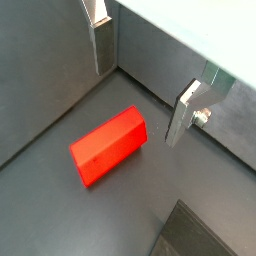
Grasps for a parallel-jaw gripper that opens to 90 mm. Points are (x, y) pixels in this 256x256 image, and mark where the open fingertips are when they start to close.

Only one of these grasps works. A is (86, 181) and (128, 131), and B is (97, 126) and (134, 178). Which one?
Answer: B

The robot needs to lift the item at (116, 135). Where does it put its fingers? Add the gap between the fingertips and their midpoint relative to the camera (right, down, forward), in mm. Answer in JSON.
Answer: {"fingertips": [[97, 126], [131, 182]], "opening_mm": 87, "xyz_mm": [-18, 25, 230]}

